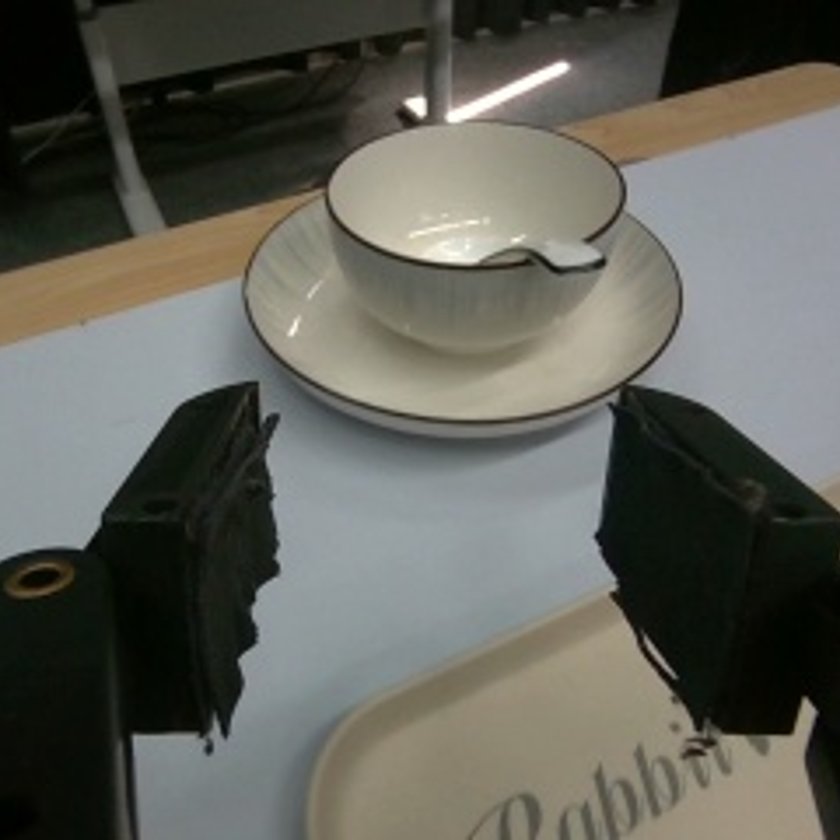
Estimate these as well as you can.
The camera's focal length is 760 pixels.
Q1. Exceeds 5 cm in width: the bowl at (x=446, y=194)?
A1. yes

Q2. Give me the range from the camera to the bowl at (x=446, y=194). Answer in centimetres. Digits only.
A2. 33.7

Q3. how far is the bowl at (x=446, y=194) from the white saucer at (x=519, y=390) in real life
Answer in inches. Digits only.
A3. 3.9

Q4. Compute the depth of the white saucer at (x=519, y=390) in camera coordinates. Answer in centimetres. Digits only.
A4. 30.4

